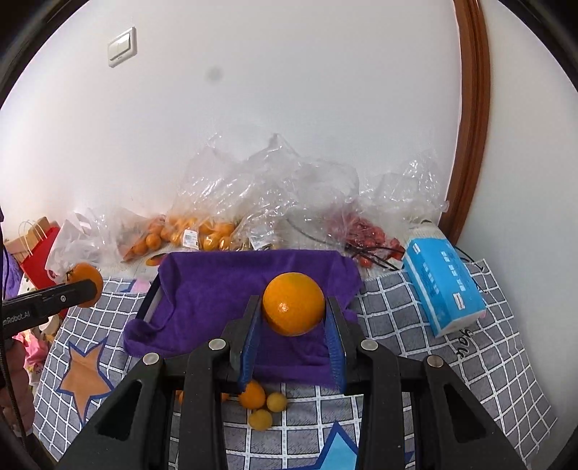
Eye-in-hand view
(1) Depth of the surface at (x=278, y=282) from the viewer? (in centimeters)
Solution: About 11.6 cm.
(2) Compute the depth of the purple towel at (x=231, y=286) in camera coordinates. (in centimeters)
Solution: About 36.7 cm.
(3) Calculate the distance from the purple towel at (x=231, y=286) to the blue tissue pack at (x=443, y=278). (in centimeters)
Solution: About 33.7 cm.
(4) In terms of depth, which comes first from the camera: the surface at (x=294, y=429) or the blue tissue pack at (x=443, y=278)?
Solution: The surface at (x=294, y=429).
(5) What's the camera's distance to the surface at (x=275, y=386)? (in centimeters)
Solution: About 23.8 cm.
